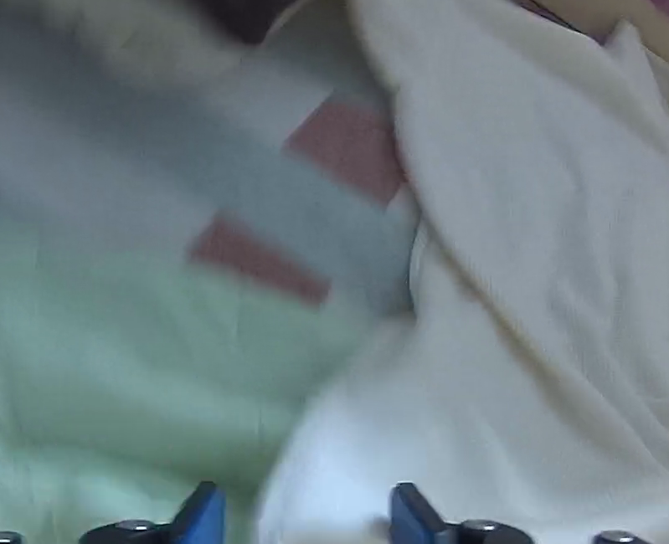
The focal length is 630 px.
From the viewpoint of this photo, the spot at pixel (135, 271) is 28.1 centimeters away.
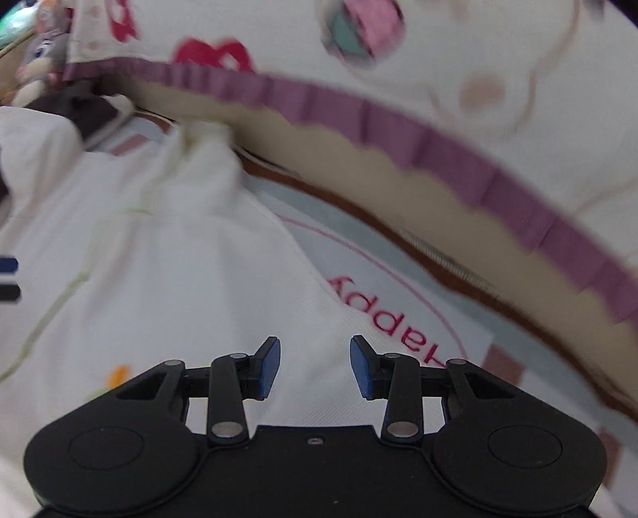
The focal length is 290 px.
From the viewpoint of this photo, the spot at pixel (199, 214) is 29.6 centimeters away.
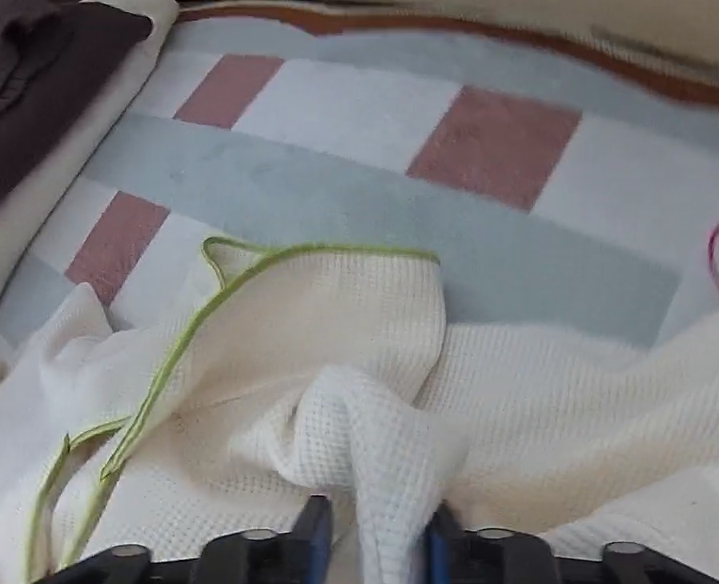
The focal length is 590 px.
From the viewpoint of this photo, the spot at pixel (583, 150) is 25.9 centimeters away.
